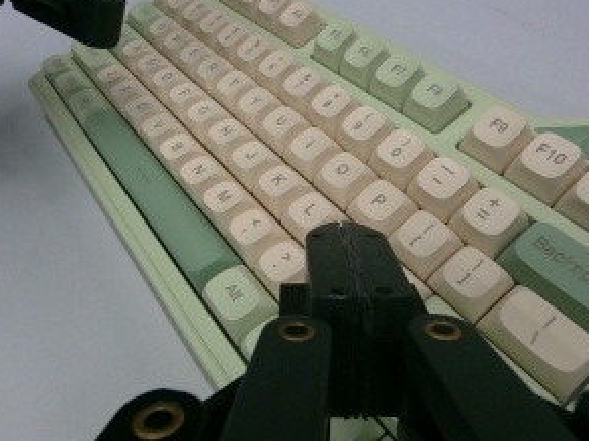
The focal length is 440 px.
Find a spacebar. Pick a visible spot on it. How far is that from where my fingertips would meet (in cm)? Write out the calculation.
Where the fingertips would meet: at (337, 255), depth ≈ 11.2 cm
Spacebar: at (203, 255), depth ≈ 14.8 cm
Forward = object depth − fingertip depth = 14.8 − 11.2 = 3.6 cm
Right of the fingertips ≈ -4.2 cm
Down from the fingertips ≈ 0.2 cm
Distance = √(forward² + right² + down²) = √(3.6² + (-4.2)² + 0.2²) = 5.5 cm
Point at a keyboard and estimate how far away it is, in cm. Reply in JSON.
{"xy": [258, 124], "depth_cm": 18.1}
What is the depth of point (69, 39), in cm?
31.4
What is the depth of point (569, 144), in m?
0.13
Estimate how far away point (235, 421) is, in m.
0.05
